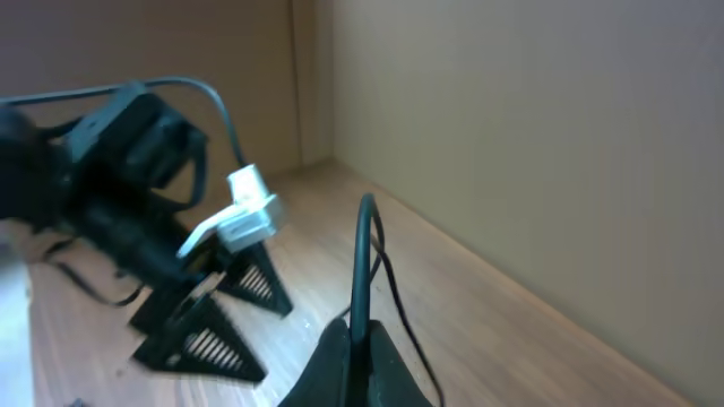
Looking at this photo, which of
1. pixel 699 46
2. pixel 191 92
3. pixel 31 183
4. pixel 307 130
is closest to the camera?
pixel 31 183

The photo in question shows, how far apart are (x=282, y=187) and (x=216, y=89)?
0.991 ft

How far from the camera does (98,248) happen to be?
0.269 metres

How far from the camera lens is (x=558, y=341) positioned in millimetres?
643

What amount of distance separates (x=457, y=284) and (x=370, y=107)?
1.569ft

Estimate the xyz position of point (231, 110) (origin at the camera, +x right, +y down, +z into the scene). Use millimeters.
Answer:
(-310, -225, 893)

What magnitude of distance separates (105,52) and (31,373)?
0.574m

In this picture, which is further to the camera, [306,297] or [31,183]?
[306,297]

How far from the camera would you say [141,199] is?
0.931 ft

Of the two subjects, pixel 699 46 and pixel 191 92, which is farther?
pixel 191 92

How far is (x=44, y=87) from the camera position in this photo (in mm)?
669

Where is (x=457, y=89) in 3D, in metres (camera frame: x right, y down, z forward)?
(0.191, -0.218, 0.707)

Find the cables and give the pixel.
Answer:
[364,254]

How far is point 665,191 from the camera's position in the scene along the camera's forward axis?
0.501m

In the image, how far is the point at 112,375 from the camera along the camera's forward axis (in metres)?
0.580

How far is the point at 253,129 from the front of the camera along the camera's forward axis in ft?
3.136

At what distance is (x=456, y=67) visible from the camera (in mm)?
690

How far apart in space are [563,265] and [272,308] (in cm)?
55.9
